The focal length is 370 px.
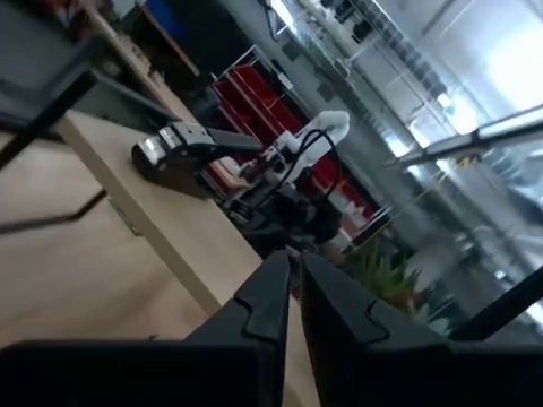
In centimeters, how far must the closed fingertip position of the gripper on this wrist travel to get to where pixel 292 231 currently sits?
51.5

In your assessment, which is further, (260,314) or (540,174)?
(540,174)

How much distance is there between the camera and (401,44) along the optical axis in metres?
3.97

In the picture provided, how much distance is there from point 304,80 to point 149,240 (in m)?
4.41

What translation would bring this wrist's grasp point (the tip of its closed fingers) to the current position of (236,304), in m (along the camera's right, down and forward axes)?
(-0.015, -0.001, -0.039)

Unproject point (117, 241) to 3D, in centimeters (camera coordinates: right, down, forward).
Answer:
(-20.5, 5.0, 48.0)

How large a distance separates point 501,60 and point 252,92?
8.654 ft

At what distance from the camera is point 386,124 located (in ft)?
13.86

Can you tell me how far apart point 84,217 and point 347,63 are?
14.045 ft

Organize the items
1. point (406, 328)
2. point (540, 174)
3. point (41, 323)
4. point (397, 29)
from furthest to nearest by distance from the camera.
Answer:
point (397, 29) > point (540, 174) > point (41, 323) > point (406, 328)

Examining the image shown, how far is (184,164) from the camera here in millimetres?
305

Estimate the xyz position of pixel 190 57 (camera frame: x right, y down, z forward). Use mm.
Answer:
(-1040, -1877, 4680)

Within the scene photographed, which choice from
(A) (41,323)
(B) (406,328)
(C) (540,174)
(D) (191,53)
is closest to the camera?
(B) (406,328)

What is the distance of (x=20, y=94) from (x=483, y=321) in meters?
2.96

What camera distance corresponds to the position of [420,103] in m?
4.10

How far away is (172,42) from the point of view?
451.4cm

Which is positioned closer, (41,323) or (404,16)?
(41,323)

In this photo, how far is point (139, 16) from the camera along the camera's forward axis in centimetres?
434.1

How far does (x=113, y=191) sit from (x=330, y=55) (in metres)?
4.47

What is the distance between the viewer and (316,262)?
94mm

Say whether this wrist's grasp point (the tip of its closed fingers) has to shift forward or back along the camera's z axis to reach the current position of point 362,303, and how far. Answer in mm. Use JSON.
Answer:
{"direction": "back", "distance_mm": 39}

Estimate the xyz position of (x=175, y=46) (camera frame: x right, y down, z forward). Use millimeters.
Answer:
(-1182, -1930, 4493)

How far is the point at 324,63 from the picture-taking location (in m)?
4.31

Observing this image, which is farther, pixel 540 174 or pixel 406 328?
pixel 540 174

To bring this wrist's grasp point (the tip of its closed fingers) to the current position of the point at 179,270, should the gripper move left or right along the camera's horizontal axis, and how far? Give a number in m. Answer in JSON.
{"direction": "left", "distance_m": 0.070}

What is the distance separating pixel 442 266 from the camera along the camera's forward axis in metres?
4.20

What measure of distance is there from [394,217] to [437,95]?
1394 millimetres
